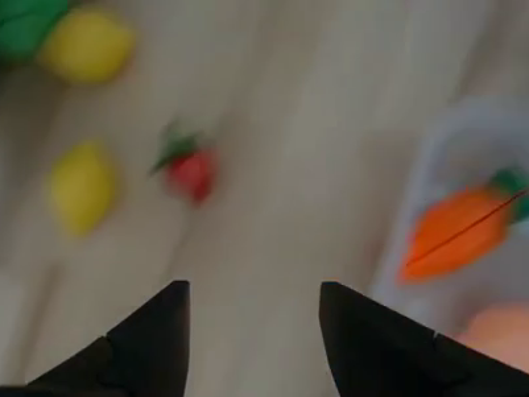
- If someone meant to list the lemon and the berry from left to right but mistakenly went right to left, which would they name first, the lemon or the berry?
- the berry
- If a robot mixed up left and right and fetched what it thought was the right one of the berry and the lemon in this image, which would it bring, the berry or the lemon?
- the lemon
